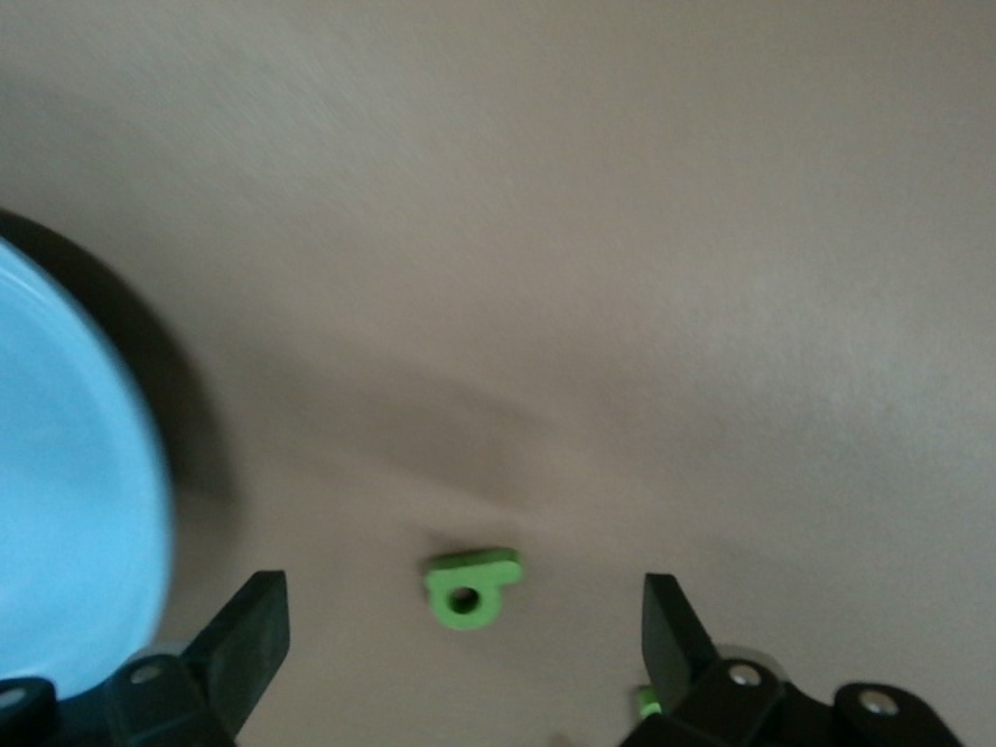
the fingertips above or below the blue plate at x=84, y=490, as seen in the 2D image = below
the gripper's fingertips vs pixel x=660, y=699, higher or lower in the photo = higher
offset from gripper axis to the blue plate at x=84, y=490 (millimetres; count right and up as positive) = (-128, 23)
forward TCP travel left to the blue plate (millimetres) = 35
